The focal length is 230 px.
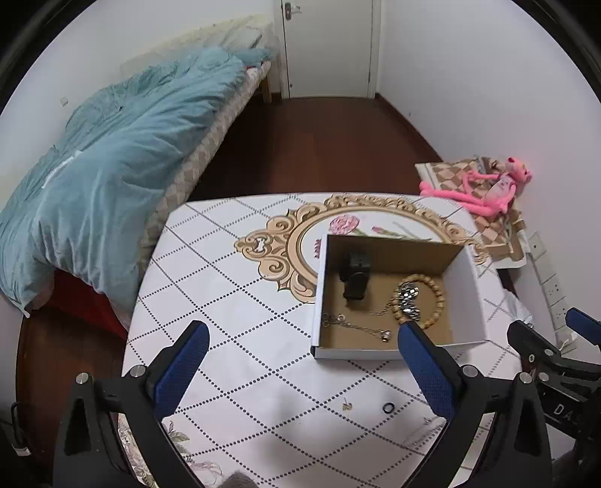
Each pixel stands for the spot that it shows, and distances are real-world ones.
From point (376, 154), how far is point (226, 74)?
3.085 ft

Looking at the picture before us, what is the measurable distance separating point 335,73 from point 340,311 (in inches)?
89.32

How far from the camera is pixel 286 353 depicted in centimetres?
23.9

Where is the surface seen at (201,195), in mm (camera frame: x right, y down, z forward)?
(-525, -310, 1088)

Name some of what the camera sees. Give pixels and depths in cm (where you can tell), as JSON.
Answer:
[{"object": "silver chain bracelet", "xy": [408, 298]}, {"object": "black band", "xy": [356, 276]}, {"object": "open cardboard box", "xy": [471, 300], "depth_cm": 20.1}, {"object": "thin chain", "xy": [357, 326]}, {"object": "wooden bead bracelet", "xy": [436, 300]}, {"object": "small earring", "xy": [348, 405], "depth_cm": 20.2}]

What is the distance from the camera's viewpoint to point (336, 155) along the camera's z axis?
1227 millimetres

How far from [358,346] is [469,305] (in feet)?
0.451

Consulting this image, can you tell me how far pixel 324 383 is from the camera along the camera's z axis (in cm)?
21.9

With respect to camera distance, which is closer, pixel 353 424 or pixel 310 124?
pixel 353 424

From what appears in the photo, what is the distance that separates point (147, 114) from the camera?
16.41 inches

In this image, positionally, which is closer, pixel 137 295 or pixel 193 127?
pixel 137 295

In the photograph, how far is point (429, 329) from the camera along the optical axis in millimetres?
239

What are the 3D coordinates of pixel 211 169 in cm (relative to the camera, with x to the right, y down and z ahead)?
(-53.4, -50.1, 121.5)

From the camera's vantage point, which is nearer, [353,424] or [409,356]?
[409,356]

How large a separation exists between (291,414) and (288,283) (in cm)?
15.9

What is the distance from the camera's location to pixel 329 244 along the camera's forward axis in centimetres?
25.2

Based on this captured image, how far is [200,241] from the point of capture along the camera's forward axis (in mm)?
334

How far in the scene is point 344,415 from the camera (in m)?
0.196
